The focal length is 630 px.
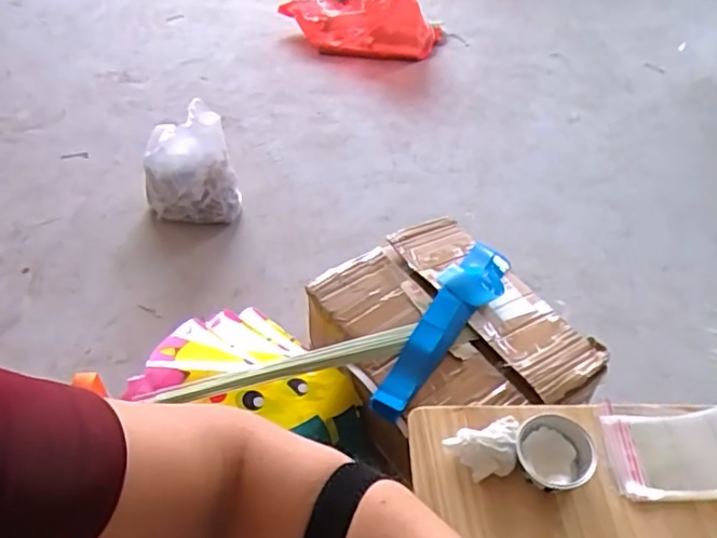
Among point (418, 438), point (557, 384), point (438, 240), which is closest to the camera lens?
point (418, 438)

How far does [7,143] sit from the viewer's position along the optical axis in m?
1.915

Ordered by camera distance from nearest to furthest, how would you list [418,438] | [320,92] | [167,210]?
[418,438] → [167,210] → [320,92]

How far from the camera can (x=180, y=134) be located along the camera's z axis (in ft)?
5.311

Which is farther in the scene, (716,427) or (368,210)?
(368,210)

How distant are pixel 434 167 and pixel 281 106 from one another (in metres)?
0.617

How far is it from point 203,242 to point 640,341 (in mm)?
1117

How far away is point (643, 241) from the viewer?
1750 mm

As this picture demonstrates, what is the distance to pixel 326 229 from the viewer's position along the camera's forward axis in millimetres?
1724

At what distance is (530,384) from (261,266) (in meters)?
0.818

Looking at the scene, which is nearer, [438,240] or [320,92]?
[438,240]

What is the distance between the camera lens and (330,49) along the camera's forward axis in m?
2.400

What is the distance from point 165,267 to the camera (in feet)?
5.239

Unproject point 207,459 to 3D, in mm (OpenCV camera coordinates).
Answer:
(-72, 91, 299)

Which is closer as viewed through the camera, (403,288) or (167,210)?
(403,288)

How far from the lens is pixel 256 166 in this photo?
6.208 ft

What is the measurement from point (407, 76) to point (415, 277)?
1.424 m

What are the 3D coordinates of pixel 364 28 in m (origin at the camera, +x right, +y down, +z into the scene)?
(0.022, -0.873, 2.277)

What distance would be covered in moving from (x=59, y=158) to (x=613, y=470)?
5.774 ft

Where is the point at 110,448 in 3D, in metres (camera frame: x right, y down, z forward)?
(-0.107, 0.077, 0.269)

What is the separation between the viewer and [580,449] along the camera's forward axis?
0.680m

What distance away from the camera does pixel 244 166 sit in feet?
6.099

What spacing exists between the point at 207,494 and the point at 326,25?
7.929 ft
